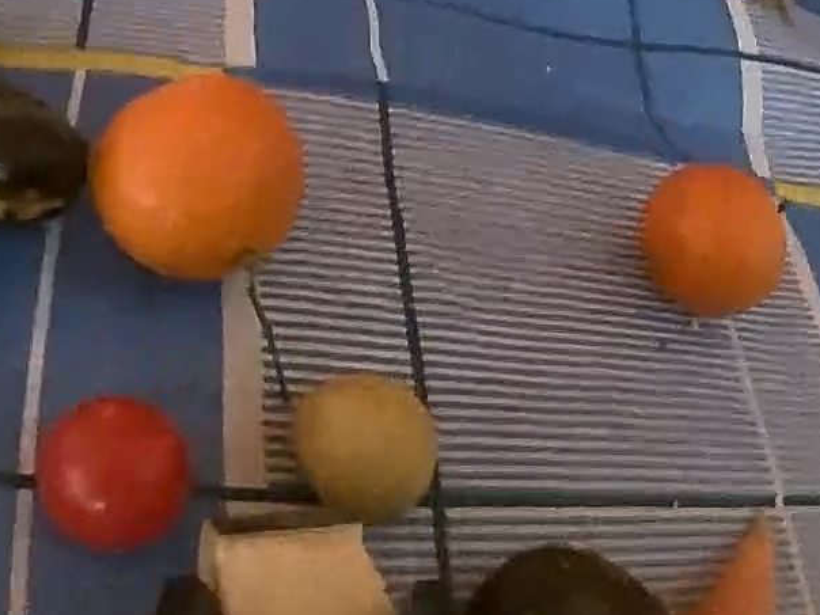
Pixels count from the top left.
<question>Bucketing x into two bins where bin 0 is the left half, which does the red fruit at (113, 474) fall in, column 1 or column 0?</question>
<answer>column 0</answer>
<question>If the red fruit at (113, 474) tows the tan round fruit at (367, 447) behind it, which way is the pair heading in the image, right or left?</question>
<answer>left</answer>
